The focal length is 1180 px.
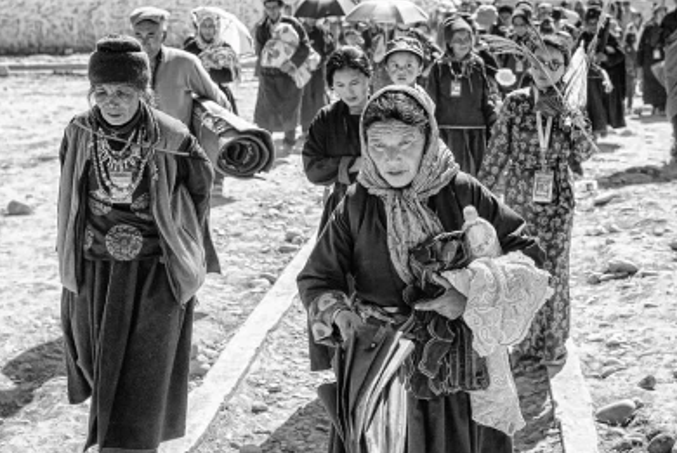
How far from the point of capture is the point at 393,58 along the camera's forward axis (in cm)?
621

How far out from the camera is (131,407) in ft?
14.9

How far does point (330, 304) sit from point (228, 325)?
4031mm

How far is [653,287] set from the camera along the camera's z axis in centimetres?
767

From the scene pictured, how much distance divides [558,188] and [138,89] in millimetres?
2542

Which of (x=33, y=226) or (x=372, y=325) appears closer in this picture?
(x=372, y=325)

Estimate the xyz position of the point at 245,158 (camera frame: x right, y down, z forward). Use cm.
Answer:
(-35, -26, 451)

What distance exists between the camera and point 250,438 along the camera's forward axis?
5.52 metres

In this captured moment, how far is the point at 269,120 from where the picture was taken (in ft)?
42.7

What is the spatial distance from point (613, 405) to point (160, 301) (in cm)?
240

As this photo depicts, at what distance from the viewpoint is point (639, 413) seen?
5.66 metres

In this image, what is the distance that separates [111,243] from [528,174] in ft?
8.13

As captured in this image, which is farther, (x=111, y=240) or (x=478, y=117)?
(x=478, y=117)

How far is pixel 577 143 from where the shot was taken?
6.04 meters

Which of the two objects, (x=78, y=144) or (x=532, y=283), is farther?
(x=78, y=144)

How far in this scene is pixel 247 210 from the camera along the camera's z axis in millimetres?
10112

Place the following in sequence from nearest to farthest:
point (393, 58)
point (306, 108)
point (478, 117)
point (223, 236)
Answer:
point (393, 58)
point (478, 117)
point (223, 236)
point (306, 108)

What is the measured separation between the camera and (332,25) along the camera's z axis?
21472 mm

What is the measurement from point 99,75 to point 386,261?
1580mm

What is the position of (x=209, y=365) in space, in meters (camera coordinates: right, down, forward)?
(-0.68, 0.74, 6.42)

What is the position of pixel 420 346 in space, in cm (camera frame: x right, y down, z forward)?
(22, 32, 323)

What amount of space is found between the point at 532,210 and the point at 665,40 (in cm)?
668

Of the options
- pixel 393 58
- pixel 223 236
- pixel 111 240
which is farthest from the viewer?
pixel 223 236
